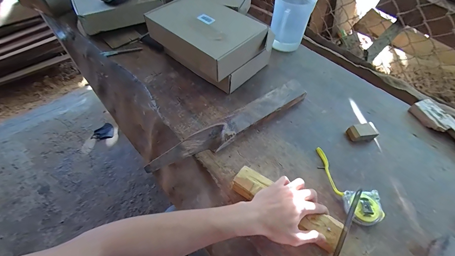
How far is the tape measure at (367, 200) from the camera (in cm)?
48.2
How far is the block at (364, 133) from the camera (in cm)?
56.4
